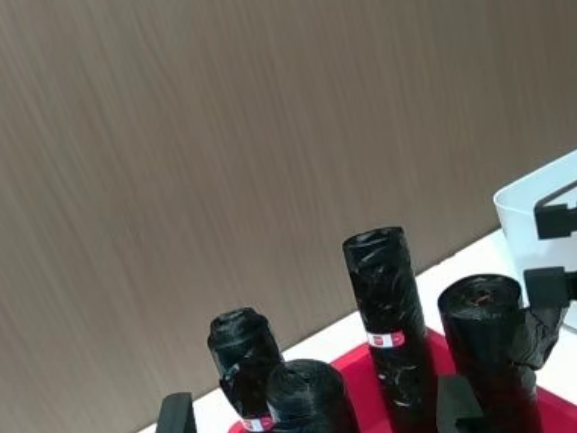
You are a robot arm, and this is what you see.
Prompt: Seen from the camera, which is farther off, the surface at (276, 235) or the surface at (167, 56)?
Response: the surface at (276, 235)

Prompt: How far is the surface at (559, 2) from where the picture was taken in centimetres?
Response: 71.2 cm

Prompt: Depth estimate for the surface at (29, 120), please. Give it in centimetres.
Response: 48.4 cm

Prompt: Report the point-to-point distance between the surface at (167, 56) and the surface at (559, 2). Give it in centimetres.
Response: 48.9 cm

Prompt: Please compute the straight-line distance between the surface at (321, 18) and the surface at (180, 15). Give it in centimetres.
Response: 14.2 cm

Prompt: distance the surface at (399, 28) and the surface at (276, 235)
Give it in centimetres.
Response: 25.3 cm

Prompt: Relative to the camera, is the surface at (180, 15) nearer than the surface at (399, 28)?
Response: yep

Prompt: Estimate depth: the surface at (321, 18). Give it in centimetres.
Response: 58.2 cm

